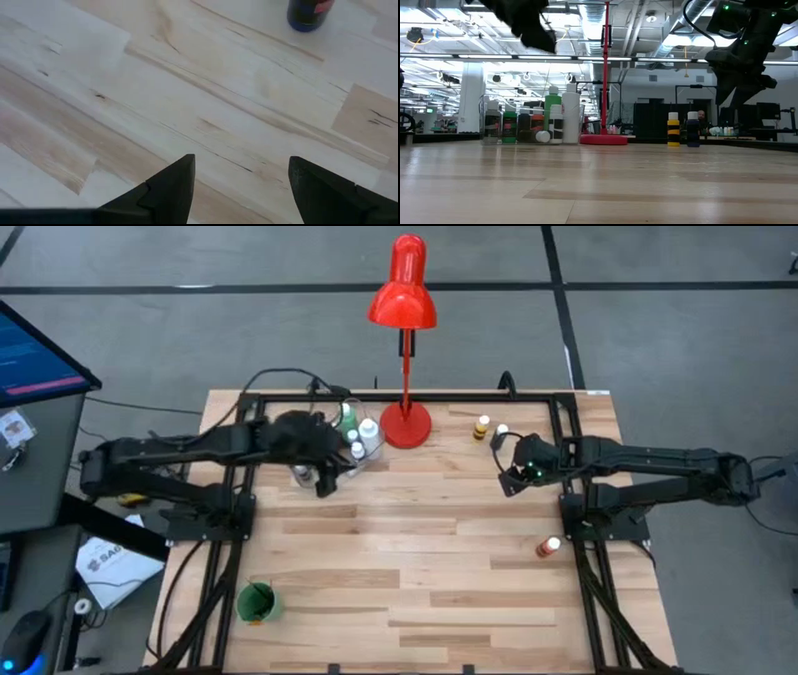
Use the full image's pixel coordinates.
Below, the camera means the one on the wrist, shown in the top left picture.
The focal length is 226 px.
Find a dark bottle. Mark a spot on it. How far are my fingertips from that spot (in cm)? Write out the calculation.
Where the fingertips would meet: at (244, 164), depth: about 10.9 cm
Dark bottle: at (309, 12), depth: about 17.1 cm
Ahead = object depth - fingertip depth = 17.1 - 10.9 = 6.2 cm
Right of the fingertips: about 5.6 cm
Down from the fingertips: about -10.5 cm
Total distance = sqrt(ahead^2 + right^2 + down^2) = sqrt(6.2^2 + 5.6^2 + (-10.5)^2) = 13.4 cm
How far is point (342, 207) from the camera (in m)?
0.067
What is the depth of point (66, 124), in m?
0.241
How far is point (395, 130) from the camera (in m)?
0.184
